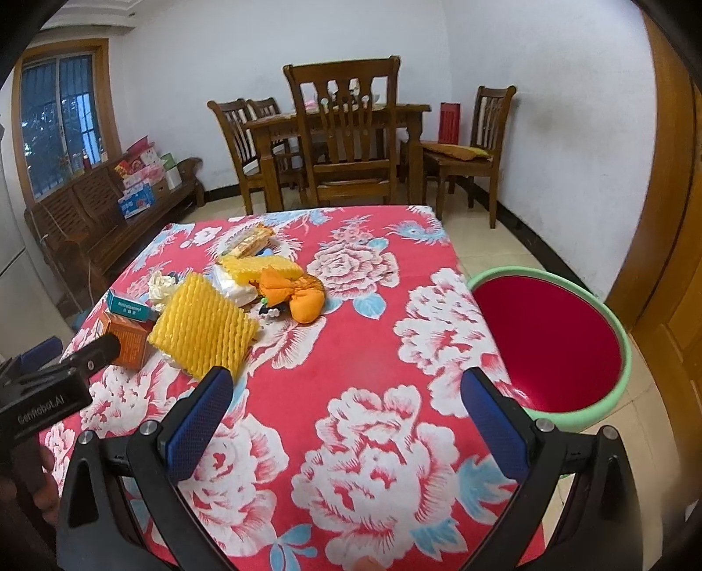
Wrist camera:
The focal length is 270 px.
Of point <470, 420> and point <426, 384>, which one is farther from the camera?
point <426, 384>
From this vantage point, how far off is the yellow netting at <204, 327>?
about 7.8 inches
Work out how far point <420, 188> is from the camera's viewpoint.
about 49.4 inches
From the camera, how far is point <334, 126>?
about 35.2 inches
Between point <414, 359> and point <169, 215>, what's closest to the camera?
point <414, 359>
